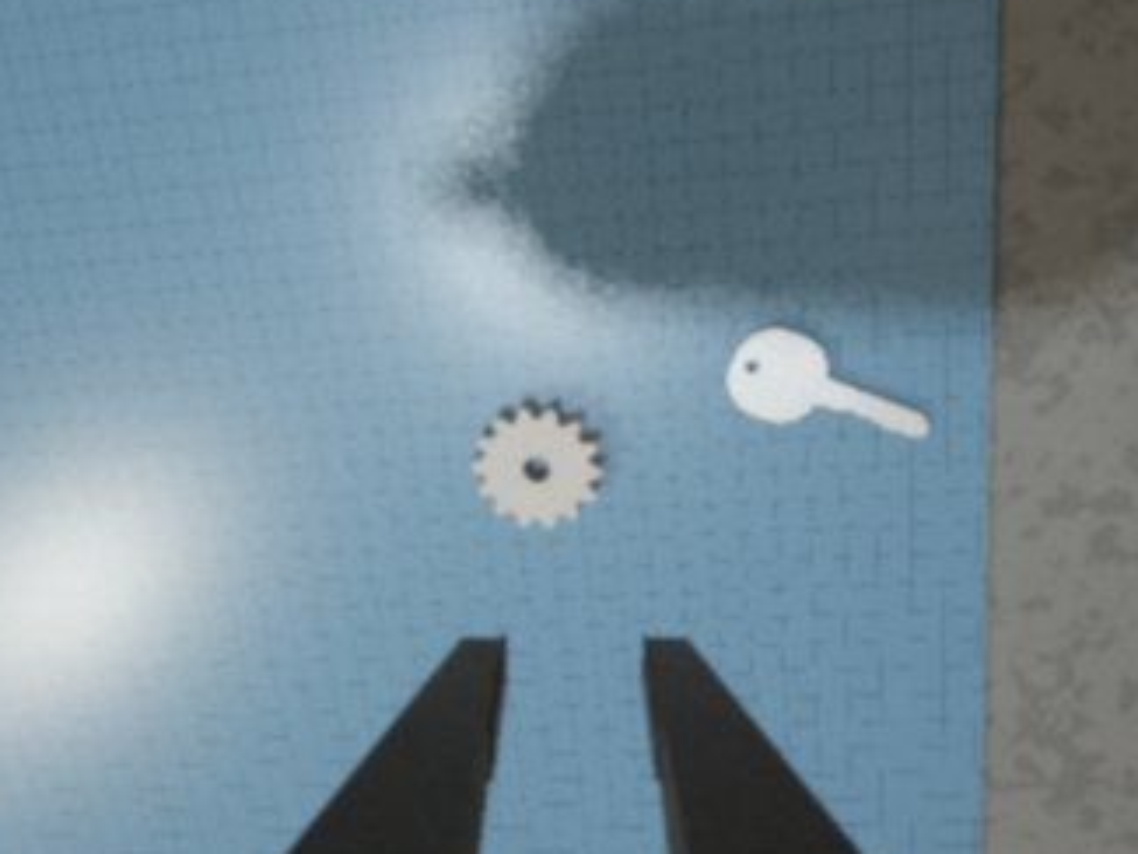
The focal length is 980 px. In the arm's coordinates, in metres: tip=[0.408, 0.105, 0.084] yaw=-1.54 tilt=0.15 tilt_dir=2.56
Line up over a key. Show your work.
Key: pixel (803, 383)
Going straight down, the gripper lands at: (620, 357)
Error right in the picture ≈ 0.045 m
Error up in the picture ≈ -0.003 m
Picture right, in the arm's axes = (cos(yaw), sin(yaw)) = (cos(-1.54), sin(-1.54)) = (0.031, -1.000)
Picture up, in the arm's axes = (-sin(yaw), cos(yaw)) = (1.000, 0.031)
Move = error right × picture right + error up × picture up = 0.045 × (0.031, -1.000) + (-0.003) × (1.000, 0.031) = (-0.002, -0.045) m
Goal = tip + move = (0.408, 0.105) + (-0.002, -0.045) = (0.406, 0.060) m
Distance to move = √((-0.002)² + (-0.045)²) = 0.045 m
Lined up already (within 0.02 m)? 0.045 ≥ 0.02, so no
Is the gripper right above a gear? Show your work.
Gear: pixel (526, 481)
Going straight down, the gripper lands at: (620, 357)
Error right in the picture ≈ -0.022 m
Error up in the picture ≈ -0.031 m
Picture right, in the arm's axes = (cos(yaw), sin(yaw)) = (cos(-1.54), sin(-1.54)) = (0.031, -1.000)
Picture up, in the arm's axes = (-sin(yaw), cos(yaw)) = (1.000, 0.031)
Move = error right × picture right + error up × picture up = -0.022 × (0.031, -1.000) + (-0.031) × (1.000, 0.031) = (-0.032, 0.021) m
Goal = tip + move = (0.408, 0.105) + (-0.032, 0.021) = (0.376, 0.126) m
Distance to move = √((-0.032)² + 0.021²) = 0.038 m
Lined up (within 0.02 m)? 0.038 ≥ 0.02, so no
